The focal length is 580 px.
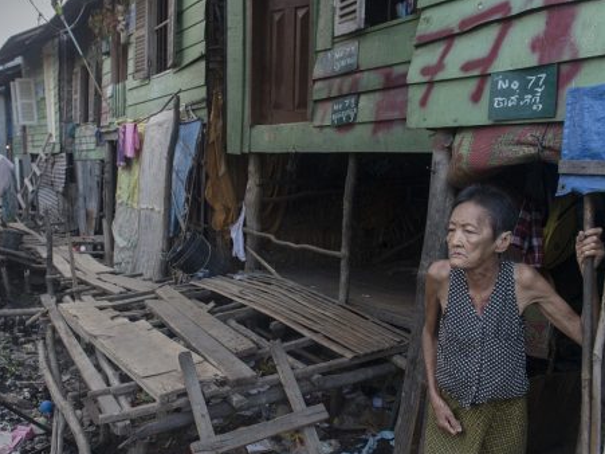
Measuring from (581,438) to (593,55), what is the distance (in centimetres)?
177

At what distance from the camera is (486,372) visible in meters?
2.63

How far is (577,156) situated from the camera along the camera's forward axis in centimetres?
267

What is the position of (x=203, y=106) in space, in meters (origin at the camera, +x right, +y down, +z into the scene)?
(-1.40, -1.69, 8.17)

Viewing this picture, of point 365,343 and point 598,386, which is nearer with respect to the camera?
point 598,386

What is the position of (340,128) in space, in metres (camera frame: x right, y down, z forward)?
(0.38, -1.00, 5.95)

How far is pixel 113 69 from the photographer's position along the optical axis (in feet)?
41.0

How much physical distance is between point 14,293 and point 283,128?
30.6 feet

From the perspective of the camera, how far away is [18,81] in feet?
60.5

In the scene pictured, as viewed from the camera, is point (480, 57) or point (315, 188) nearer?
point (480, 57)

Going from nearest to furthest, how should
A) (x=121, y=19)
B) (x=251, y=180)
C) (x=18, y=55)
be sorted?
(x=251, y=180)
(x=121, y=19)
(x=18, y=55)

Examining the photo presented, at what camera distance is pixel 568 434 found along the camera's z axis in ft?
14.8

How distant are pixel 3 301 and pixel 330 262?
26.7 feet

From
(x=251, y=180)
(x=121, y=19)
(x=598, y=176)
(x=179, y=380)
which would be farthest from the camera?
(x=121, y=19)

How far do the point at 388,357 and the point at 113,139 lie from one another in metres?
8.16

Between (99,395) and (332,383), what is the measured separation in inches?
72.4

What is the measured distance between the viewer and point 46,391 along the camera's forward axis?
7411 mm

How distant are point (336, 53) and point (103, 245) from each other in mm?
8196

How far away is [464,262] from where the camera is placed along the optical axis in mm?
2613

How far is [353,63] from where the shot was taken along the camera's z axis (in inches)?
226

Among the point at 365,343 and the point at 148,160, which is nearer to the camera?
the point at 365,343

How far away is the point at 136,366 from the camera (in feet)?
14.8

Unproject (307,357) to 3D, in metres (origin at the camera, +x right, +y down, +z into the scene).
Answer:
(0.05, 1.26, 5.66)
